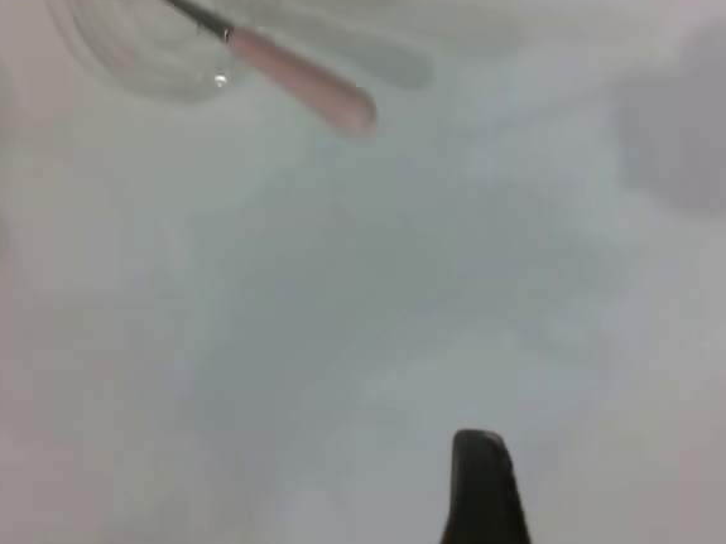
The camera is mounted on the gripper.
Input: Camera-wise, the point at <85, 439> or the point at <299, 206>, which is closer? Format: JSON
Output: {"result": "point at <299, 206>"}
Input: What's the camera depth reading for the point at <48, 255> in cm? Format: JSON
Output: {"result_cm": 36.8}
Input: depth from camera for the point at <548, 309>
Answer in cm. Format: JSON
Output: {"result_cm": 28.7}
Input: Could you check if the point at <601, 307> is closer to the camera than 40 cm? Format: JSON
Output: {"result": true}
Input: distance from the point at <48, 255> to the point at <548, 309> in cm? Format: JSON
Output: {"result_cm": 23.5}
Input: The point at <148, 436> is how far from the camera in cm? Format: JSON
Output: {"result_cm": 40.1}
